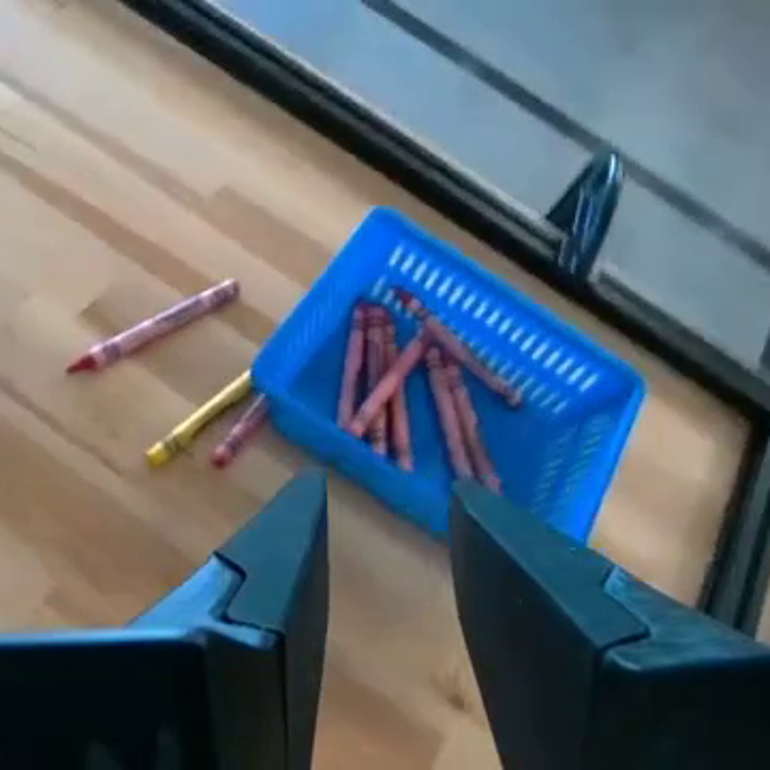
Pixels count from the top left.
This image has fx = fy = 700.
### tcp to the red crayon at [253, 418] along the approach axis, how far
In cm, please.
20.6 cm more.

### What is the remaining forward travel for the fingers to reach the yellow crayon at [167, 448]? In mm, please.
Something like 186 mm.

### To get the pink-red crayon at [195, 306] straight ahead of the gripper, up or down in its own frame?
Move the gripper down.

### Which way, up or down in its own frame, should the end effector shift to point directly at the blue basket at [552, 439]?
It's down.

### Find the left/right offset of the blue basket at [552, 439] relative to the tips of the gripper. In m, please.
It's 0.098 m right.

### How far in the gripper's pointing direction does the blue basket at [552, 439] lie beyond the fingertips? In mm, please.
The blue basket at [552, 439] is 228 mm ahead.

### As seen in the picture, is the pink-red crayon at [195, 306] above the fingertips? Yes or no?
Yes.

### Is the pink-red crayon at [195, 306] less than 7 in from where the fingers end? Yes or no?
no

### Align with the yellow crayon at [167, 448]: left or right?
Left, I think.

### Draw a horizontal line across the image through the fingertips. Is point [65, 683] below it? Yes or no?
Yes.

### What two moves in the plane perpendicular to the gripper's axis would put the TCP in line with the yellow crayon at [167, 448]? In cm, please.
It's 8.9 cm left and 8.1 cm down.

